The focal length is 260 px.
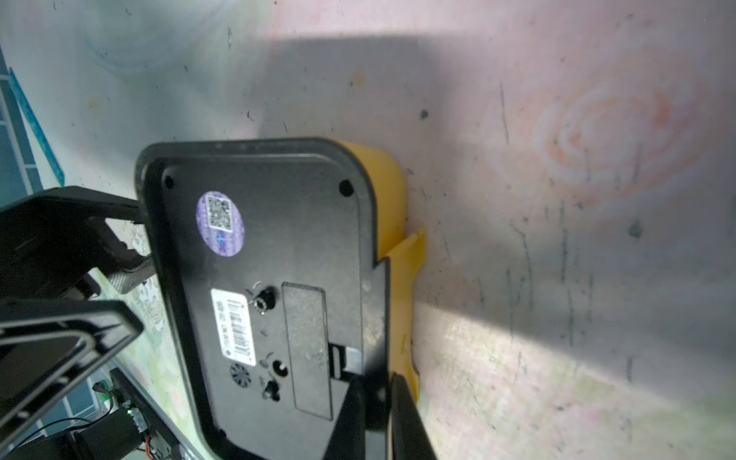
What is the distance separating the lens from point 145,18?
0.180m

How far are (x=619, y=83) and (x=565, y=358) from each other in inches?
3.30

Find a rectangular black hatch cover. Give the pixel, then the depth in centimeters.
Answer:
(305, 347), 10.7 centimeters

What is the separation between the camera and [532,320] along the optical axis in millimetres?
95

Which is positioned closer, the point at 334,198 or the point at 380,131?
the point at 334,198

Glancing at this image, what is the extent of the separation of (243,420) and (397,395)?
10.5cm

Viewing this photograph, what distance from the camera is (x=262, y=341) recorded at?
116 mm

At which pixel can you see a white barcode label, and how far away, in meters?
(236, 322), 0.119 meters

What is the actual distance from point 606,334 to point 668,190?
0.045 metres

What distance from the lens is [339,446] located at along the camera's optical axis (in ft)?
0.207

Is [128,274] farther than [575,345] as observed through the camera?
Yes

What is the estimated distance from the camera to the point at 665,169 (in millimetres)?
71

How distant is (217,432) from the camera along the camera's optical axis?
0.486 feet

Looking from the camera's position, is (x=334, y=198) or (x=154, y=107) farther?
(x=154, y=107)

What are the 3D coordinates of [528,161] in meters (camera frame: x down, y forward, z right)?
(-0.021, 0.086, 0.053)

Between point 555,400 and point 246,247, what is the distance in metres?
0.132

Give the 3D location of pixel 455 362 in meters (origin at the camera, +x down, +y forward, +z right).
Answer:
(0.055, 0.115, 0.039)

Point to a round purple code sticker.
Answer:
(219, 223)

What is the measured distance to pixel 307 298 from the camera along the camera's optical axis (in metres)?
0.101

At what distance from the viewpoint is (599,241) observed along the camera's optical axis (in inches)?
3.18
